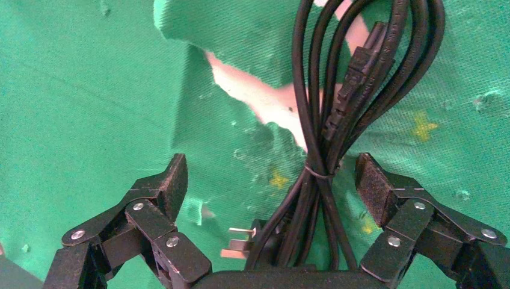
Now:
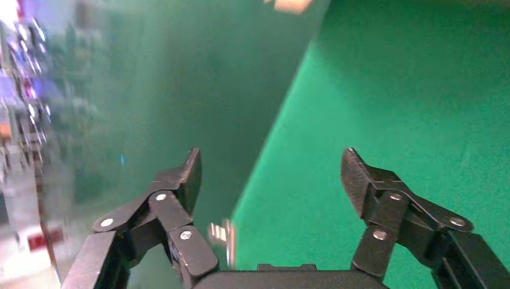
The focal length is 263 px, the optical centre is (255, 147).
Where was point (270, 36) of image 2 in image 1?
out of view
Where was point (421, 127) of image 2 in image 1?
[75, 12]
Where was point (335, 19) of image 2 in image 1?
out of view
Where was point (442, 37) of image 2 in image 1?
out of view
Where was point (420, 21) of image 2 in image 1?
out of view
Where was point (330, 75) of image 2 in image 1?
out of view
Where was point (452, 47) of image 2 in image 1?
out of view
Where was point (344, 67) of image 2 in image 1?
out of view
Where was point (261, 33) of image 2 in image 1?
out of view
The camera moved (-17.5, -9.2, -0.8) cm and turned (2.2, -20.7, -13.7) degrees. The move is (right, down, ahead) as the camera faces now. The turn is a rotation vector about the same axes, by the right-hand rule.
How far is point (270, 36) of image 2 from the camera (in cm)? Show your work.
Match in image 1: out of view, so can't triangulate
Depth: about 31.1 cm
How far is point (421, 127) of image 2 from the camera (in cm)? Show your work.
Match in image 1: (75, 12)
Lens distortion: small
Without the rotation = (75, 12) rotated by (-2.2, 20.7, 13.7) degrees = (221, 19)
Shift in x = 221 - 421 = -200 px
Pixels from centre = 221 - 255 = -34 px
Depth = (focal length * move right - pixels from centre * move ahead) / shift = (263 * (-17.5) - (-34) * (-0.8)) / (-200) = (-4602.5 - 27.2) / (-200) = -4629.7 / (-200) = 23.1 cm
